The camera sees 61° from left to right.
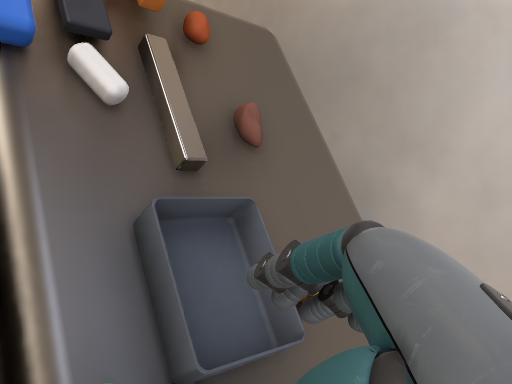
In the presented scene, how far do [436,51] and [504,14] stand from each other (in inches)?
6.84

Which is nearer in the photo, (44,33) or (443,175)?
(44,33)

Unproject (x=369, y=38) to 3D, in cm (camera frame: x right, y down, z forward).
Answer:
(34.5, -46.7, 132.4)

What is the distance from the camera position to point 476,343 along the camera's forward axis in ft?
0.268

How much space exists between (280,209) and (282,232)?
0.108ft

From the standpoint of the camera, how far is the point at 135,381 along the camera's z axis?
0.330 m

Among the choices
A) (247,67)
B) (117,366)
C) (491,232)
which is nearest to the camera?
(117,366)

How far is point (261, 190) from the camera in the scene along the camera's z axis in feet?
1.748

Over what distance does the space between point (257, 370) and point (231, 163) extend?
0.236m

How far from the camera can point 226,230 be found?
0.461 m

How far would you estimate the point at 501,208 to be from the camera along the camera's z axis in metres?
1.048

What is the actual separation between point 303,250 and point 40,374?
0.778 feet

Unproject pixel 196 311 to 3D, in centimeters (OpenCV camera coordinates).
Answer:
(-5.3, 10.7, 38.9)

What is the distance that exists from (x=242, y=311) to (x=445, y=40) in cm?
103.2

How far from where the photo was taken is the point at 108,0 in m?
0.543

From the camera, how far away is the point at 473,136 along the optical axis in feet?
3.600

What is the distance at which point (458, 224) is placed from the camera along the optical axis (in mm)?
1124

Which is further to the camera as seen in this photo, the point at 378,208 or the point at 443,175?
the point at 378,208

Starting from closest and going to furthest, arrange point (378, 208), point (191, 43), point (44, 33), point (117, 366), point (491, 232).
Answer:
point (117, 366), point (44, 33), point (191, 43), point (491, 232), point (378, 208)

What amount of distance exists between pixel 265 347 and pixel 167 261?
0.138 m

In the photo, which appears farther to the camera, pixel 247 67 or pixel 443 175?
pixel 443 175

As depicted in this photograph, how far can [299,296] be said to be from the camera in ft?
0.711

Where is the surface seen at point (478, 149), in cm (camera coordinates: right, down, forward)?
(55.6, -10.6, 108.8)
